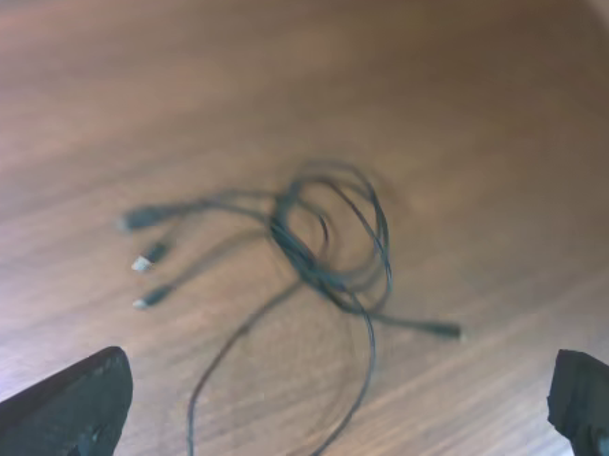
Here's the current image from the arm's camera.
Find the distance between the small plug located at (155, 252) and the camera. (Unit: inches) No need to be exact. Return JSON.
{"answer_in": 15}
